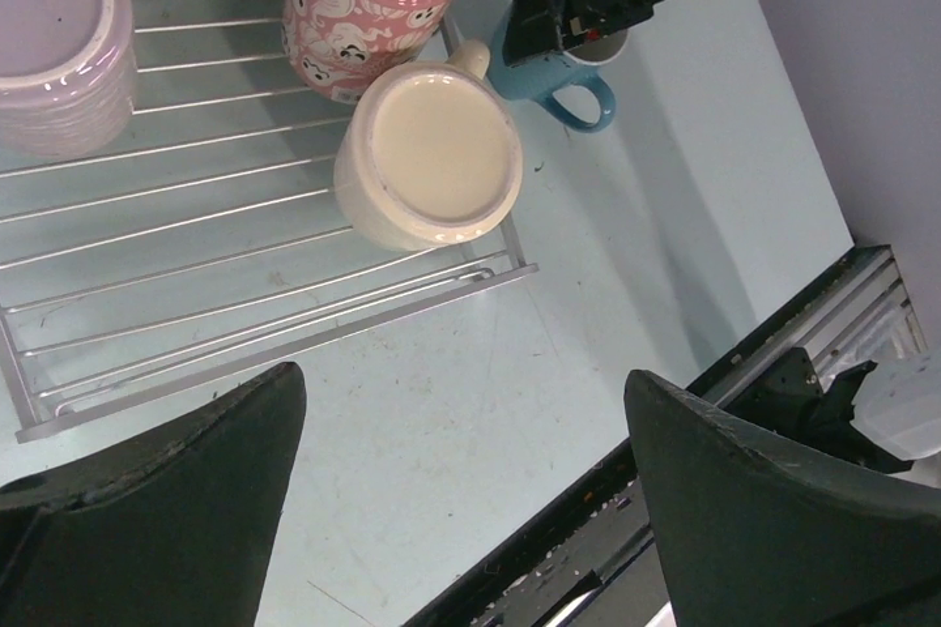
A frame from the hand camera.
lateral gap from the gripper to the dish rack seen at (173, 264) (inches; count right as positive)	-7.5
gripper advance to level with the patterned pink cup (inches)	8.9
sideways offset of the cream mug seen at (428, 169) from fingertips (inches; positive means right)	-0.8
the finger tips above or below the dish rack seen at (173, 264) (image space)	below
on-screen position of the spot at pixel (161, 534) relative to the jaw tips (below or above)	below
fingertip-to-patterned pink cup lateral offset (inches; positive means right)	-2.4
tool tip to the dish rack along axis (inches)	7.0
